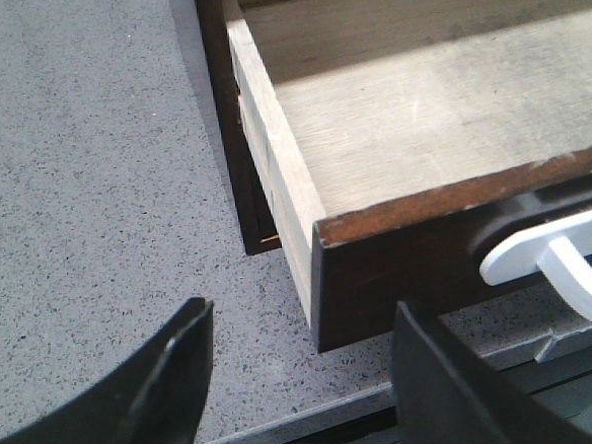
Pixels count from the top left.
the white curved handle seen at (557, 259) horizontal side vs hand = right
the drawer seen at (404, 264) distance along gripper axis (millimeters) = 40
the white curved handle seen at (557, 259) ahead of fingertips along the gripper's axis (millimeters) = 45
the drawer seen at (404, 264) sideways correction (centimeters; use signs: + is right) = +3
